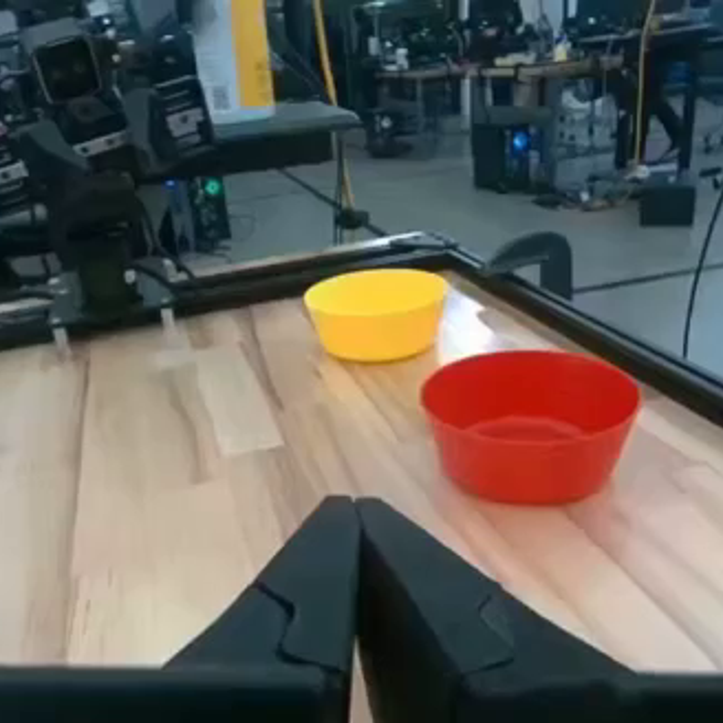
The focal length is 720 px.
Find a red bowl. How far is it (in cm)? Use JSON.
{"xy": [530, 408], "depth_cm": 44.7}
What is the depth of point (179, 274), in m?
0.802
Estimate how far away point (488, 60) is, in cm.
455.3
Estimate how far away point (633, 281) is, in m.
3.129
